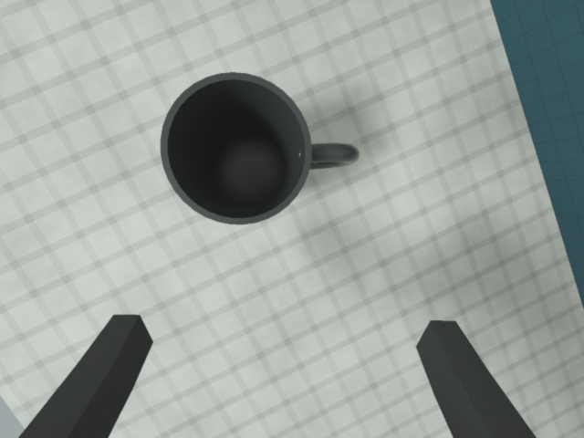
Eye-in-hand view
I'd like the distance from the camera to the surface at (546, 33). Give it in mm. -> Around 442 millimeters.
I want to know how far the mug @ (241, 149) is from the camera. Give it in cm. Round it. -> Its depth is about 21 centimeters.
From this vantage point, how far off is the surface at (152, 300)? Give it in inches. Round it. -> About 9 inches.
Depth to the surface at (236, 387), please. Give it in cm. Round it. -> 24 centimeters, roughly.
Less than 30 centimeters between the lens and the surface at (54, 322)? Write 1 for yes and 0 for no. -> 1
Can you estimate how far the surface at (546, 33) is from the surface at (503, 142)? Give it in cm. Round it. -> ~38 centimeters
